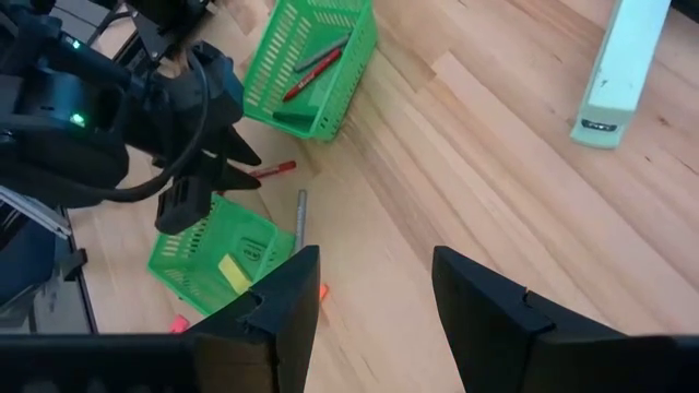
Prompt: If the photo were rotated 90 degrees counterclockwise, would the teal-and-white block seen at [616, 71] appear above or below the yellow eraser seen at [236, 275]?
Response: above

Prompt: Would the yellow eraser seen at [236, 275] need a longer hook than the teal-and-white block seen at [616, 71] to pull it in to the camera?
Response: yes

Prompt: With pixel x growing to the right, is the yellow eraser seen at [236, 275]'s x-coordinate larger or smaller than the gripper's in the camera image?
Response: smaller

Prompt: Suppose the teal-and-white block seen at [616, 71] gets bumped rightward in the photo. Does that move it toward the centre?
Response: no

Prompt: Would it be correct to say the yellow eraser seen at [236, 275] sits farther from the lens than the teal-and-white block seen at [616, 71]?
Response: yes

